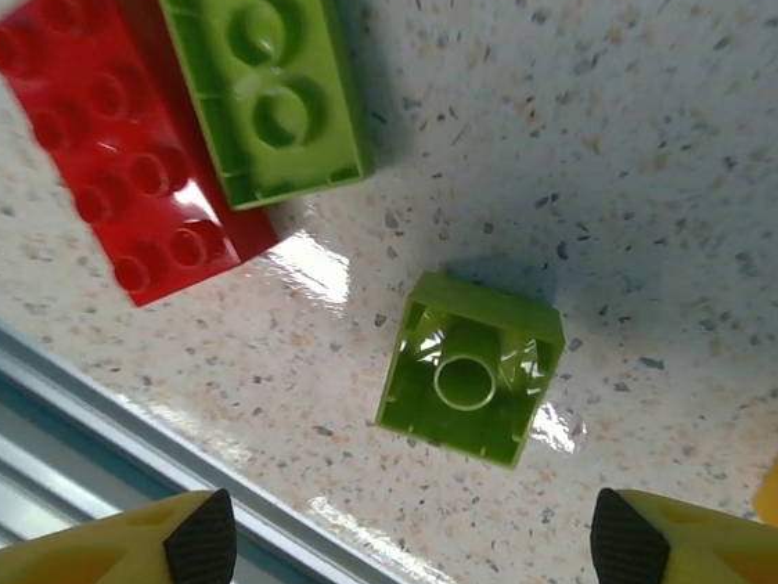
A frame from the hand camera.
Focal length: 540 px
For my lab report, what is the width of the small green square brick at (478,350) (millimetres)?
about 31 mm
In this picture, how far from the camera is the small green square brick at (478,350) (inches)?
about 4.3 in
